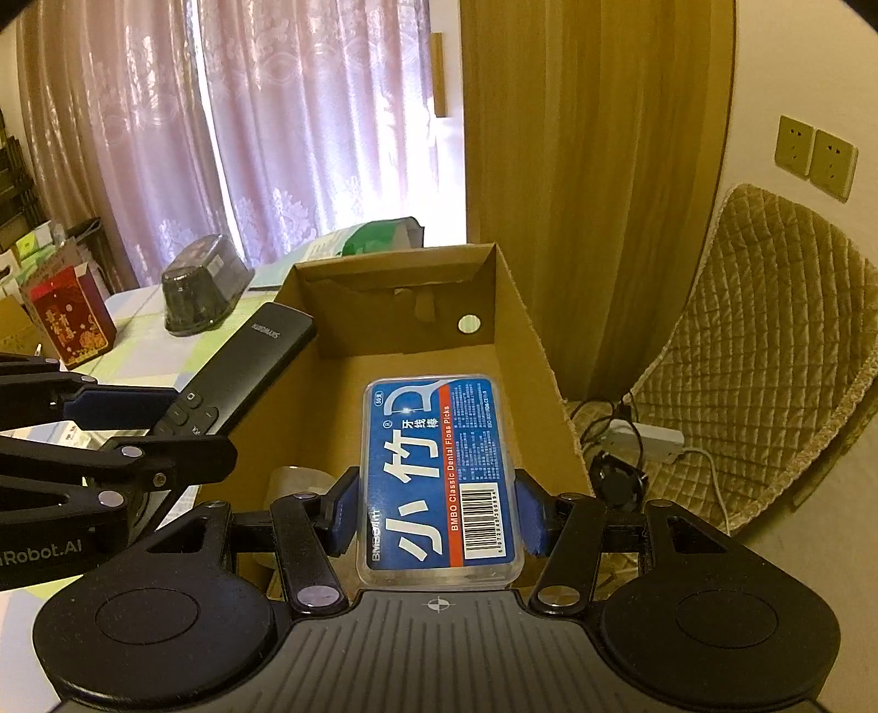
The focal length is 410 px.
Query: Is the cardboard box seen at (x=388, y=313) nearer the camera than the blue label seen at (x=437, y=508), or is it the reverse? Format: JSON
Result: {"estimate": "blue label"}
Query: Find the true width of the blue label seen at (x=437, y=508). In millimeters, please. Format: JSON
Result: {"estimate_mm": 43}
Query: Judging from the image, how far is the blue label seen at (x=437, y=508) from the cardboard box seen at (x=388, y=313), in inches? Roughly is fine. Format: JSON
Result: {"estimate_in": 13}
